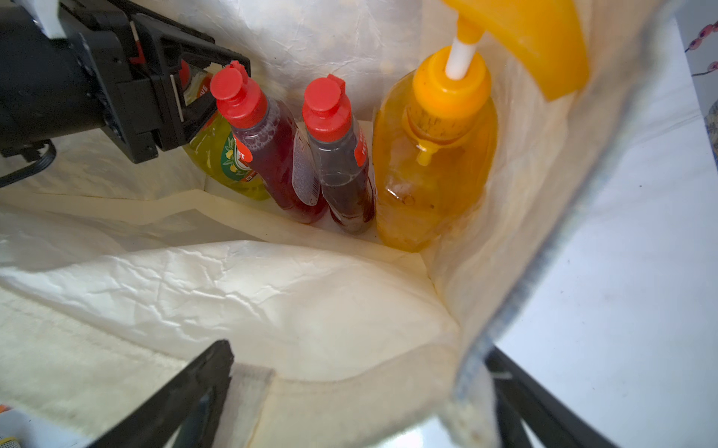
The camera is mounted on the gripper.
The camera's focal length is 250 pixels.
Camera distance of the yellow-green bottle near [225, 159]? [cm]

Around 25.7 cm.

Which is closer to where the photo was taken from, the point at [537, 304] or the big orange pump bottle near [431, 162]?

The big orange pump bottle near [431, 162].

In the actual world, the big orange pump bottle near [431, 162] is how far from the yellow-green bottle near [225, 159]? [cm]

Around 21.0 cm.

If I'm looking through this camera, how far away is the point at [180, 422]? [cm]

Around 6.9 cm.

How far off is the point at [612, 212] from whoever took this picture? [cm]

Around 30.2 cm.

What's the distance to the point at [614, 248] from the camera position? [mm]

Around 293 mm.

